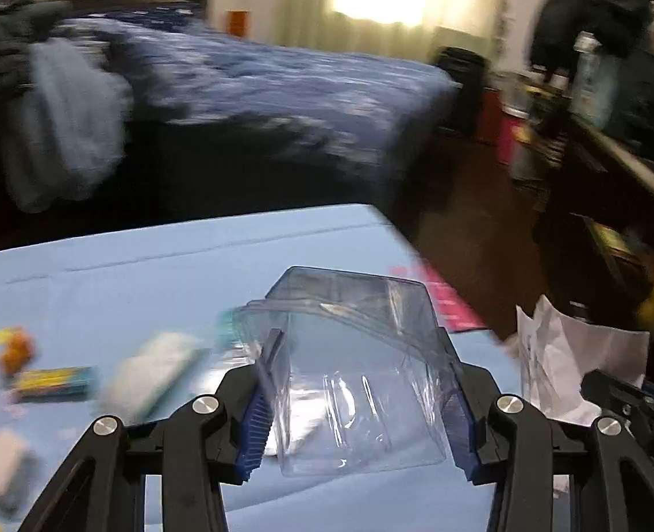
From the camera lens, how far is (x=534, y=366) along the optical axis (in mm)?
163

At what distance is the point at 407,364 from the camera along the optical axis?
105mm

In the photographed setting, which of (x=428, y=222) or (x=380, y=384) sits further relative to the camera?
(x=428, y=222)

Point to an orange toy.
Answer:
(14, 352)

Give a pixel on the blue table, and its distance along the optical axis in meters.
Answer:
(131, 266), 0.329 meters

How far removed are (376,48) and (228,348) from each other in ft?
10.44

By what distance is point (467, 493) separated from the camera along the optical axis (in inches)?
7.12

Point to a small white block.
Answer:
(2, 461)

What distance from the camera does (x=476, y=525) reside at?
16.2cm

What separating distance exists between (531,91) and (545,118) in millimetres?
253

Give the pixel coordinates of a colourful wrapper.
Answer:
[54,378]

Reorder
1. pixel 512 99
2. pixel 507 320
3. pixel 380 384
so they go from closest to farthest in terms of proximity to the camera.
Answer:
1. pixel 380 384
2. pixel 507 320
3. pixel 512 99

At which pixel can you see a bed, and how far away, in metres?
(275,104), 0.668 metres

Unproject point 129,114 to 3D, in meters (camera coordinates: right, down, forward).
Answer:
(-0.493, -0.360, 0.709)

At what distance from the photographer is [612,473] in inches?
1.74

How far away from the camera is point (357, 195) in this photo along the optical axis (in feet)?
2.07

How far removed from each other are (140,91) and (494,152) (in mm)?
2582

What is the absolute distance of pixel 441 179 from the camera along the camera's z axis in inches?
74.13

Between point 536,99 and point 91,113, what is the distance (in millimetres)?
1978

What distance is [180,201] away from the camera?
2.659 ft

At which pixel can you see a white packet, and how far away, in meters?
(154, 375), 0.220 meters

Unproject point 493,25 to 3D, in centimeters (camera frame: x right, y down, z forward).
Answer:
(136.3, -201.6, 220.2)

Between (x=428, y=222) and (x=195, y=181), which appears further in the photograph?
(x=428, y=222)
